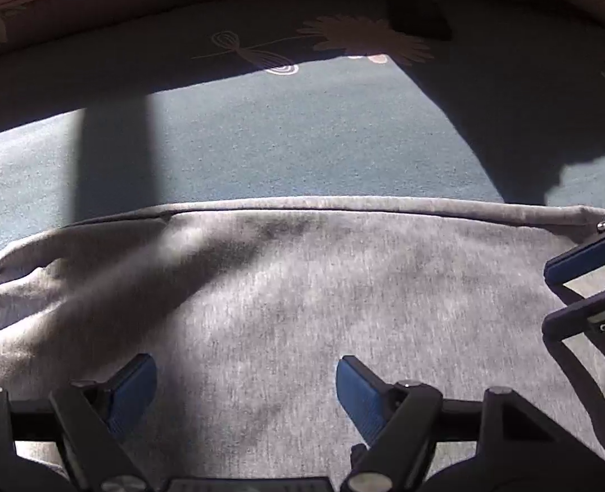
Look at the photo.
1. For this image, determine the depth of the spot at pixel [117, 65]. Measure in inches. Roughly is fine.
About 15 inches from the camera.
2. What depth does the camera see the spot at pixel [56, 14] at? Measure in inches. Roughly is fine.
Its depth is about 17 inches.
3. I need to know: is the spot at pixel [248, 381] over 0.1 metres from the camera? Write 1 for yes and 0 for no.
1
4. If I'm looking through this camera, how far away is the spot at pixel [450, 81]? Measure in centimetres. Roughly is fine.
Roughly 37 centimetres.
